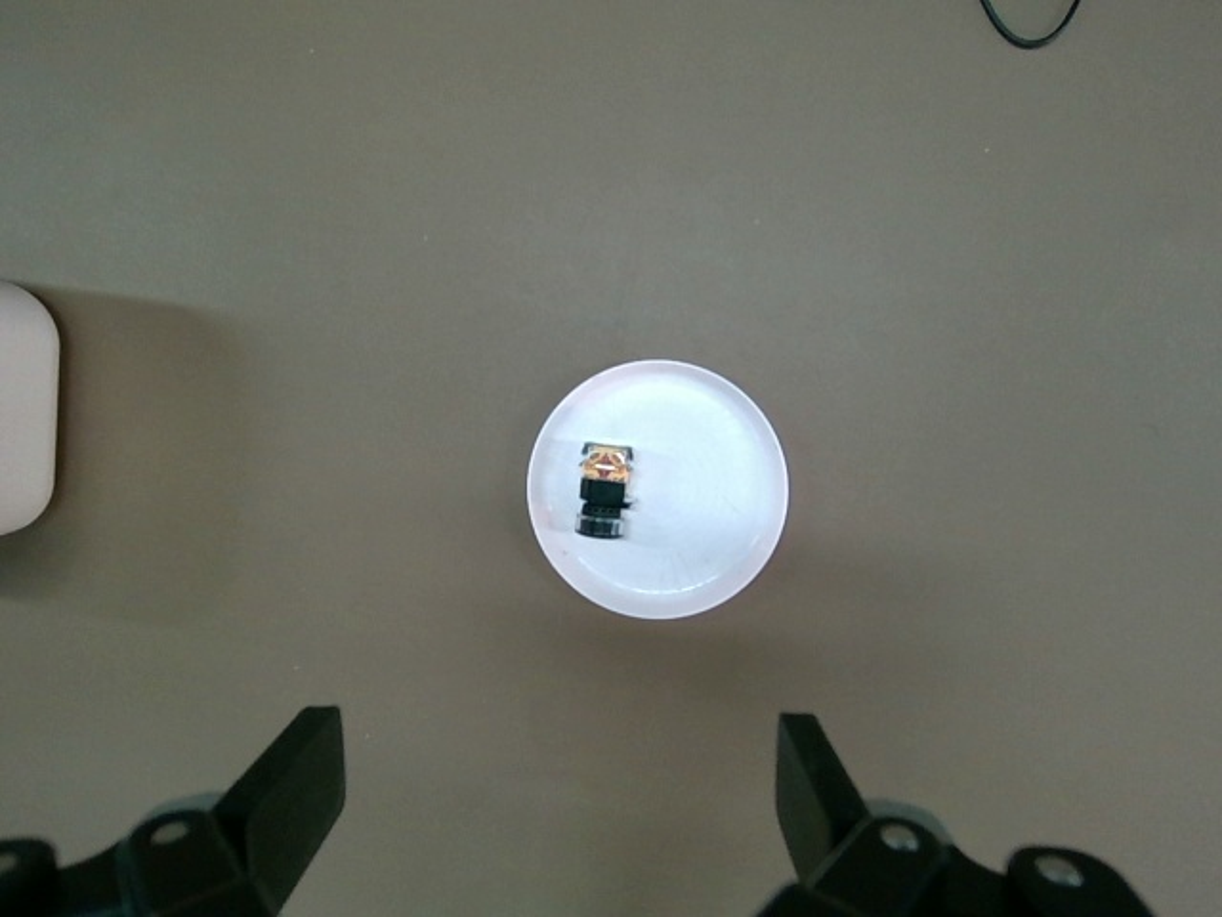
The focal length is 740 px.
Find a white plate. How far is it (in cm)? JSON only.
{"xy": [711, 482], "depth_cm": 52.9}
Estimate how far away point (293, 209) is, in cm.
55.1
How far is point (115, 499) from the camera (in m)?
0.590
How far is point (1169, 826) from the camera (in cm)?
52.5
